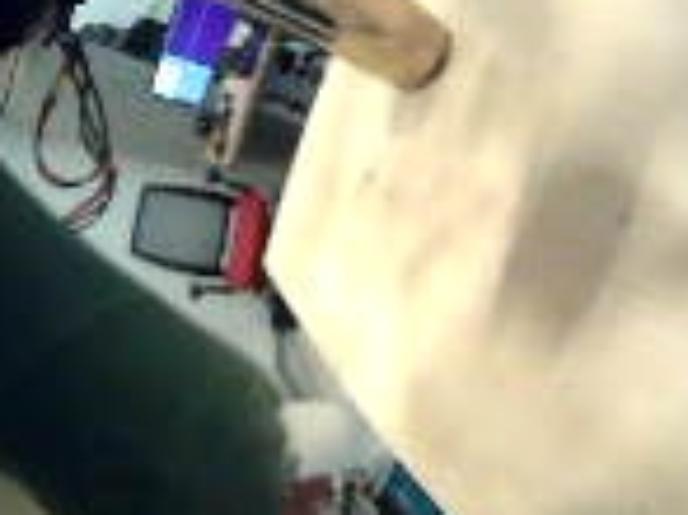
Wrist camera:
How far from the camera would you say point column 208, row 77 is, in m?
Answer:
about 1.874 metres
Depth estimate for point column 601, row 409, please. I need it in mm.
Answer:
about 186 millimetres
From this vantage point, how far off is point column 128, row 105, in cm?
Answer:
about 204.0 centimetres
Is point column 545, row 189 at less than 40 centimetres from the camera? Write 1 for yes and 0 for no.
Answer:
1
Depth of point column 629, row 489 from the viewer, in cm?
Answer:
about 15.7 centimetres
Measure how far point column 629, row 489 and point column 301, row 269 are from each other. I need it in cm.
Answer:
about 53.3 centimetres
